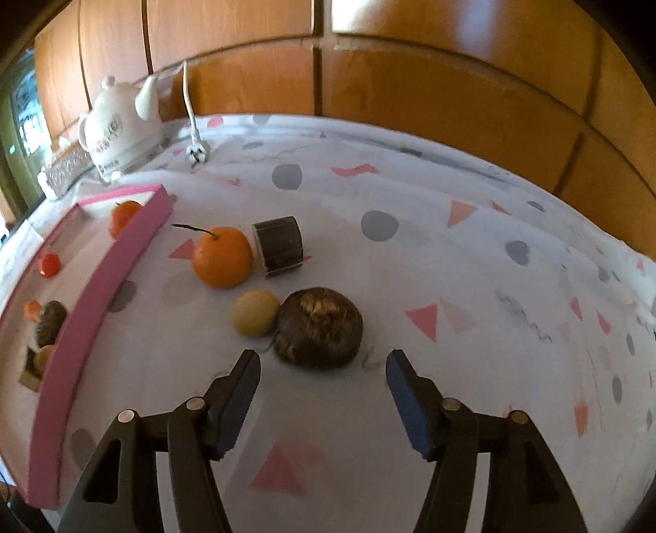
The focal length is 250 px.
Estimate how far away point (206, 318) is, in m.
0.14
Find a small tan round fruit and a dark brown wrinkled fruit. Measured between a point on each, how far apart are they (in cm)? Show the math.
Small tan round fruit: pixel (256, 308), depth ≈ 13.1 cm
Dark brown wrinkled fruit: pixel (317, 322), depth ≈ 12.2 cm
Gap across the image ≈ 3.3 cm
Depth gap = 13.1 − 12.2 = 0.9 cm
Total distance = √(gap across the image² + depth gap²) = √(3.3² + 0.9²) = 3.4 cm
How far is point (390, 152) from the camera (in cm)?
27.4
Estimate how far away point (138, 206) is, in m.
0.17
